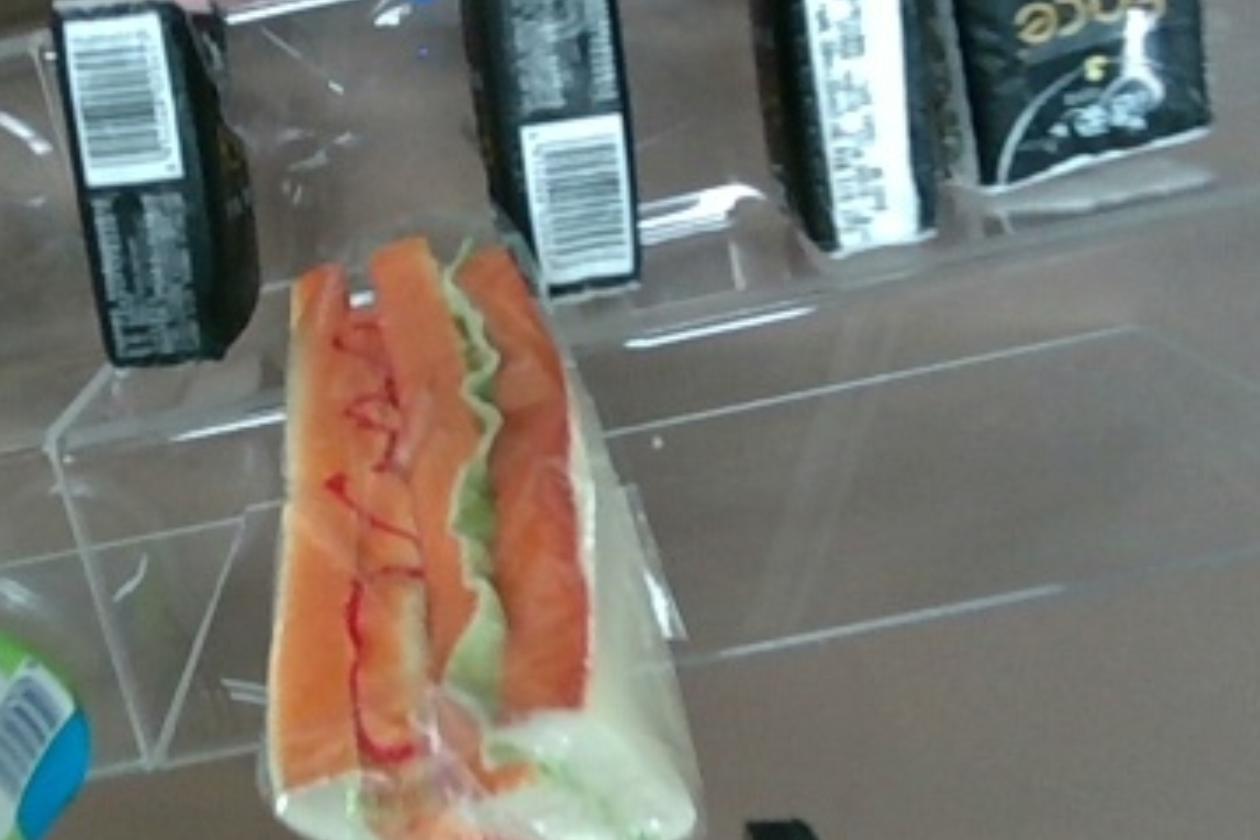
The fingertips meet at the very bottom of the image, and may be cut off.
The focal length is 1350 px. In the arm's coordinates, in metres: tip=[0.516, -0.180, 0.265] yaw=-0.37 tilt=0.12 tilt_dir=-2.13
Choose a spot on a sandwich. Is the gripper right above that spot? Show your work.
Sandwich: pixel (446, 582)
Spot straight below the gripper: (375, 716)
Gap right in the image ≈ 0.009 m
Gap up in the image ≈ 0.012 m
Image right, in the arm's axes = (cos(yaw), sin(yaw)) = (cos(-0.37), sin(-0.37)) = (0.932, -0.362)
Image up, in the arm's axes = (-sin(yaw), cos(yaw)) = (0.362, 0.932)
Move = gap right × image right + gap up × image up = 0.009 × (0.932, -0.362) + 0.012 × (0.362, 0.932) = (0.013, 0.008) m
Target = tip + move = (0.516, -0.180) + (0.013, 0.008) = (0.529, -0.172) m
Length of the move = √(0.013² + 0.008²) = 0.015 m
Lined up (within 0.02 m)? 0.015 < 0.02, so yes
